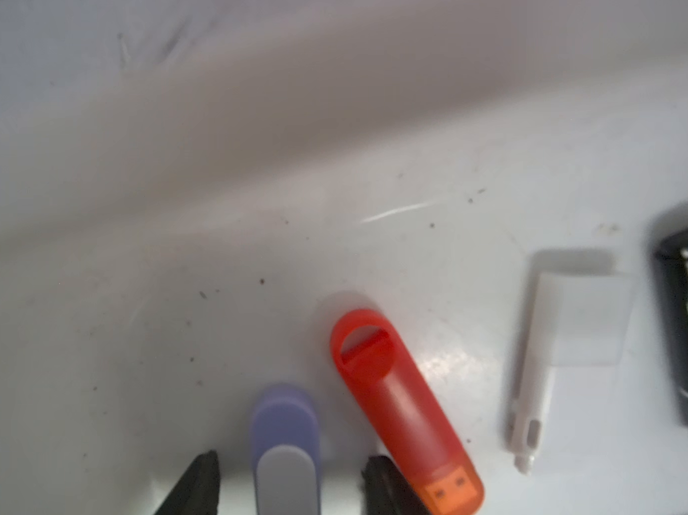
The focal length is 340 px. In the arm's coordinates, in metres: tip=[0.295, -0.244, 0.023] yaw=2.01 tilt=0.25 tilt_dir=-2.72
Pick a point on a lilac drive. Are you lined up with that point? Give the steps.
Lilac drive: pixel (286, 496)
Where the gripper would land: (299, 474)
Error right in the picture ≈ -0.003 m
Error up in the picture ≈ 0.005 m (as if seen from straight overhead; perspective puts the point's pixel below the landing spot)
Picture right, in the arm's axes = (cos(yaw), sin(yaw)) = (cos(2.01), sin(2.01)) = (-0.425, 0.905)
Picture up, in the arm's axes = (-sin(yaw), cos(yaw)) = (-0.905, -0.425)
Move = error right · picture right + error up · picture up = -0.003 · (-0.425, 0.905) + 0.005 · (-0.905, -0.425) = (-0.003, -0.005) m
New position = tip + move = (0.295, -0.244) + (-0.003, -0.005) = (0.292, -0.249) m
Length of the move = √((-0.003)² + (-0.005)²) = 0.006 m
Lined up (within 0.02 m)? 0.006 < 0.02, so yes
